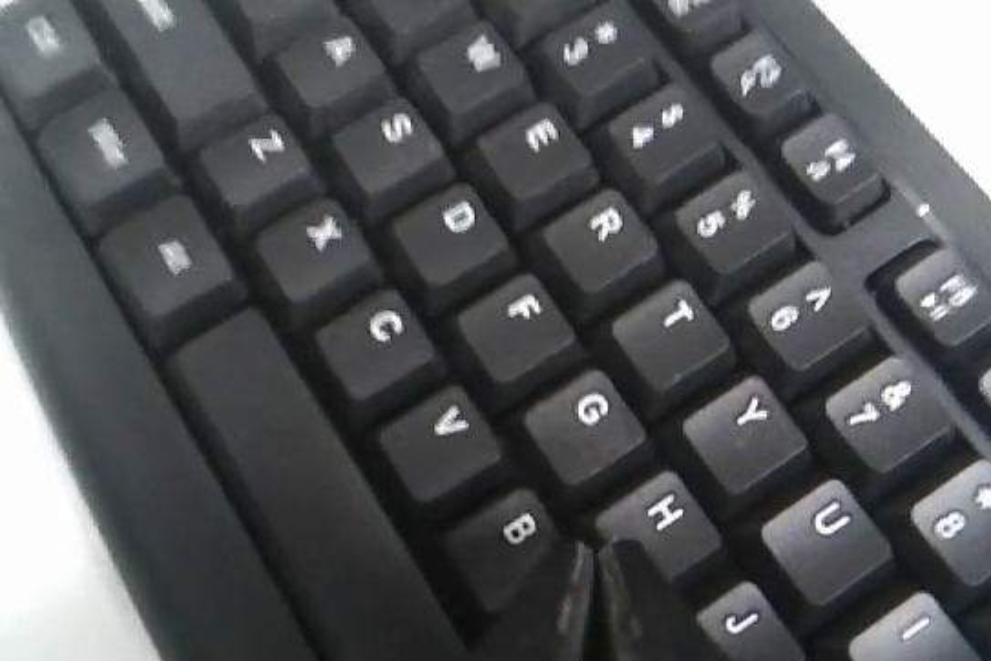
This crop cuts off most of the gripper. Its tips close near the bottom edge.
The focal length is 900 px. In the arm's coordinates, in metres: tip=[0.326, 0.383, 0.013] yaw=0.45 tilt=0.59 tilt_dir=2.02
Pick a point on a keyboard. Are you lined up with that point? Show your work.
Keyboard: pixel (398, 293)
Where the gripper would land: (594, 654)
Error right in the image ≈ -0.031 m
Error up in the image ≈ 0.053 m
Image right, in the arm's axes = (cos(yaw), sin(yaw)) = (cos(0.45), sin(0.45)) = (0.900, 0.435)
Image up, in the arm's axes = (-sin(yaw), cos(yaw)) = (-0.435, 0.900)
Move = error right · image right + error up · image up = -0.031 · (0.900, 0.435) + 0.053 · (-0.435, 0.900) = (-0.051, 0.034) m
New position = tip + move = (0.326, 0.383) + (-0.051, 0.034) = (0.275, 0.417) m
Length of the move = √((-0.051)² + 0.034²) = 0.061 m
Lined up (within 0.02 m)? 0.061 ≥ 0.02, so no
